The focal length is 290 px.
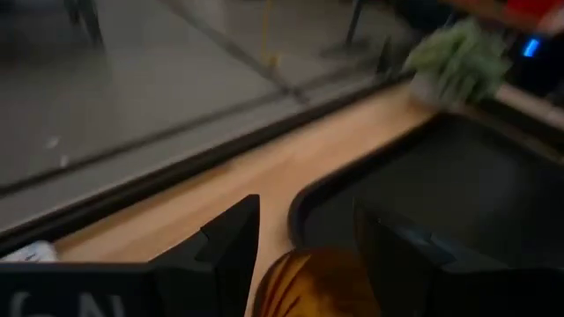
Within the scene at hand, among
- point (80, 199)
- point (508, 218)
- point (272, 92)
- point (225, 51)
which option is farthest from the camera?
point (225, 51)

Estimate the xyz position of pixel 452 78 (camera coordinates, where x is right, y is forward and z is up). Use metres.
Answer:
(0.282, 0.475, 0.139)

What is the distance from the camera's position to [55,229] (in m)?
0.262

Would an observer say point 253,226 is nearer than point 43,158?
Yes

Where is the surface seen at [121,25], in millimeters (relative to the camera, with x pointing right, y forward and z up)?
(-1413, 2445, 1180)

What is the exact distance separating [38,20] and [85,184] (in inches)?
75.39

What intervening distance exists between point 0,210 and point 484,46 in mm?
1730

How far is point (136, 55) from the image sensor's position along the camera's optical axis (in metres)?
2.149

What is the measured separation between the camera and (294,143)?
413 mm

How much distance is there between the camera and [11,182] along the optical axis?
126.5cm

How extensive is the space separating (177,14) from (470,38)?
9.748ft

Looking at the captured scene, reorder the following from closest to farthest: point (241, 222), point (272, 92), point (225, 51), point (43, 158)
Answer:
point (241, 222) → point (43, 158) → point (272, 92) → point (225, 51)

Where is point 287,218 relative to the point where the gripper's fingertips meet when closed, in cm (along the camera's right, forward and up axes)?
(-0.7, 19.4, -4.2)

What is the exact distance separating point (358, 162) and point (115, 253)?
294 millimetres

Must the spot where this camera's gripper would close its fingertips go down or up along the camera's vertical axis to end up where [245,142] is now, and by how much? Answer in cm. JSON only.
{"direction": "up", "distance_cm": 4.5}

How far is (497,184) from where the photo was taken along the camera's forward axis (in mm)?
407

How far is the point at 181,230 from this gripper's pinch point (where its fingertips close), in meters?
0.226

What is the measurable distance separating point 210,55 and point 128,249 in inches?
90.71

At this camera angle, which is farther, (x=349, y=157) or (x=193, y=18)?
(x=193, y=18)

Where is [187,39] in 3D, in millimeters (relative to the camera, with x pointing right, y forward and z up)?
(-843, 2464, 1061)

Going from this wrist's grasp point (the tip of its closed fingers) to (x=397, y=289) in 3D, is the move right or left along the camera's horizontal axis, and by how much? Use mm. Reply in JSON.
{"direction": "right", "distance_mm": 19}

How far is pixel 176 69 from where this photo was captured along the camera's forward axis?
6.925 ft

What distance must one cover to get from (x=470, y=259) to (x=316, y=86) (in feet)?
7.321

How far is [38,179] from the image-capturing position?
130.8cm

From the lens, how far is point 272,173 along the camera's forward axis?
367 mm

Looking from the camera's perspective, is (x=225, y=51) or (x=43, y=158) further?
(x=225, y=51)

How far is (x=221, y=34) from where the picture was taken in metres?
2.633
